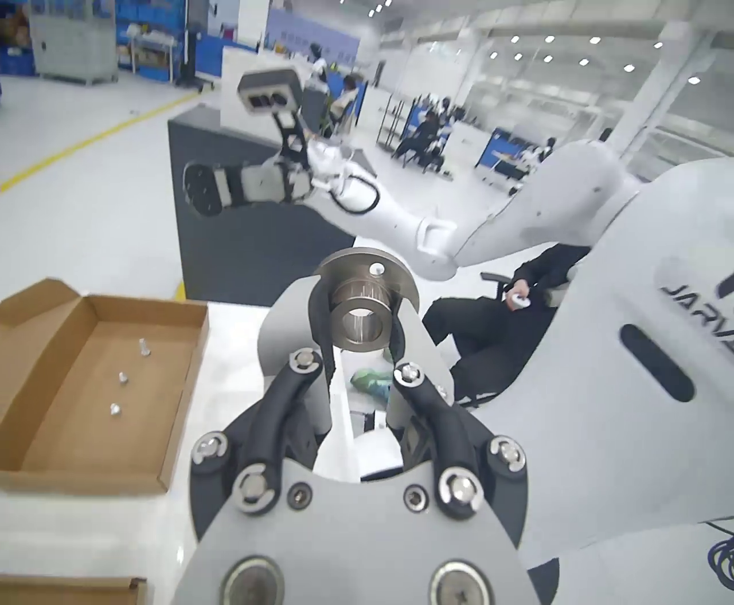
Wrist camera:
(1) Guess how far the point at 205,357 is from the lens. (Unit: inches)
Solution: 20.9 in
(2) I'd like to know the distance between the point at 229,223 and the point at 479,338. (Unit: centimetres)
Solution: 119.3 cm
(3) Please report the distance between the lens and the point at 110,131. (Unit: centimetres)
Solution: 277.8 cm
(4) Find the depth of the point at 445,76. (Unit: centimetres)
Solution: 584.8 cm
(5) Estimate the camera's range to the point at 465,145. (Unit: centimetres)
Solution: 648.1 cm
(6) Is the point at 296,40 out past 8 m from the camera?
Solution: no
